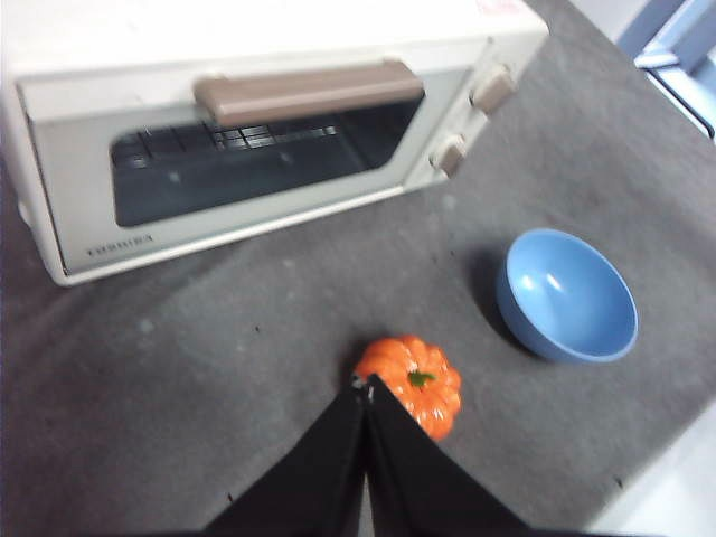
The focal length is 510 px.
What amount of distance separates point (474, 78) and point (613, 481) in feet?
1.163

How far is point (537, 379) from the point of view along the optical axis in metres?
0.468

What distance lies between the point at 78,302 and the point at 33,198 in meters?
0.121

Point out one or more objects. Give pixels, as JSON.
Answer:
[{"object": "steamer", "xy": [256, 123]}]

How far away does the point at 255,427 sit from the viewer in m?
0.360

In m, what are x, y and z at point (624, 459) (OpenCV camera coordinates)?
(0.228, 0.168, 0.451)

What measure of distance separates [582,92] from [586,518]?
0.634m

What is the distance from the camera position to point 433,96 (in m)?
0.389

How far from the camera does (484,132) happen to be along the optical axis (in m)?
0.651

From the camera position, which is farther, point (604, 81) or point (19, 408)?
point (604, 81)

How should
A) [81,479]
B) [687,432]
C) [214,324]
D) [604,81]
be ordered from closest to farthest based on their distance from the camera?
[81,479] → [214,324] → [687,432] → [604,81]

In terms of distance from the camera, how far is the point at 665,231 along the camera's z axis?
2.180 ft

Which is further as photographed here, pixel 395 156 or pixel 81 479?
pixel 395 156

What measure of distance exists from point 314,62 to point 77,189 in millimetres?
148

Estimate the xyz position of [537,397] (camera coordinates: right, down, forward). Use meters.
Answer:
(0.153, 0.115, 0.457)

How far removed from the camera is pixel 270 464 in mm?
350

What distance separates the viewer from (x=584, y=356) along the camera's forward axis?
1.379ft

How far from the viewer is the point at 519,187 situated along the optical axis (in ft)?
2.016
